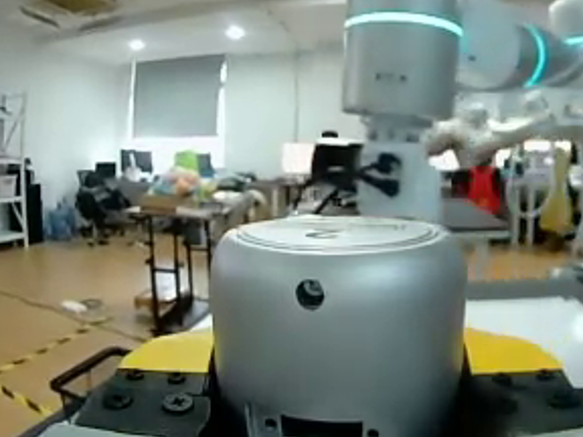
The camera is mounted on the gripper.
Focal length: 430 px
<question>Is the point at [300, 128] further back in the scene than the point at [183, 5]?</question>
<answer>Yes.</answer>
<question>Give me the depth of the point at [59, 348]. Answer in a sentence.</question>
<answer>In this image, the depth of the point at [59, 348] is roughly 2.05 m.</answer>
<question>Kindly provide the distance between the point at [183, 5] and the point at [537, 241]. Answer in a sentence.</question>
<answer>Measured in 3D, the distance from the point at [183, 5] to the point at [537, 241] is 4.64 m.</answer>
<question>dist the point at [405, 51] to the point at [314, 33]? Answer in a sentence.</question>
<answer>Between the point at [405, 51] and the point at [314, 33], the distance is 4.74 m.</answer>
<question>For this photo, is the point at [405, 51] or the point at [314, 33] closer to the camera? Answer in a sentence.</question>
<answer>Between the point at [405, 51] and the point at [314, 33], the one closer to the camera is the point at [405, 51].</answer>
